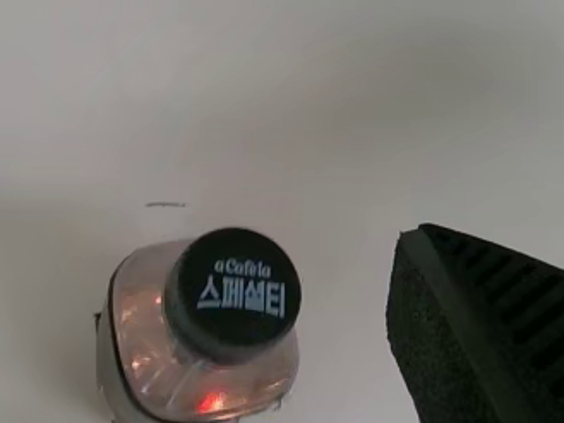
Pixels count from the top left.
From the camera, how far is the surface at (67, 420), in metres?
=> 0.318 metres
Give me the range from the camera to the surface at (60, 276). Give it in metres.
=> 0.343 metres
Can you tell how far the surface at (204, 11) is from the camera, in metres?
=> 0.440 metres
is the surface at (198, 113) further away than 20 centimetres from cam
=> yes
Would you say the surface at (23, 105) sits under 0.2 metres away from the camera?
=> no
